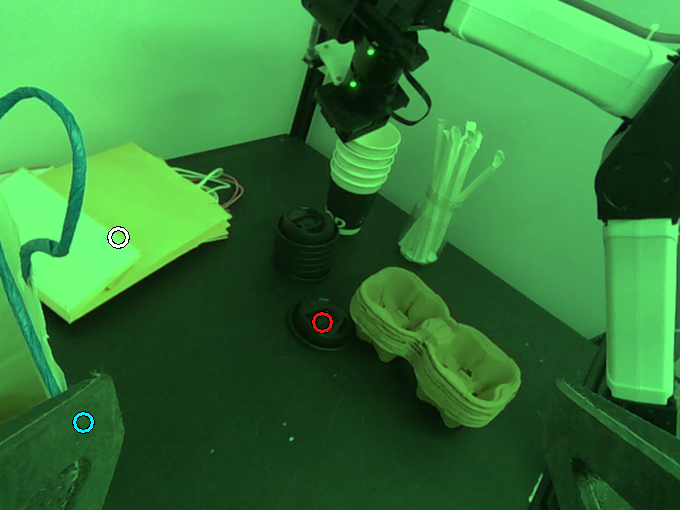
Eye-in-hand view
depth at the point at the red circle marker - 23.2 inches
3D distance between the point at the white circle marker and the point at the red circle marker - 10.4 inches
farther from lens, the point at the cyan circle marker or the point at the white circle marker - The point at the white circle marker
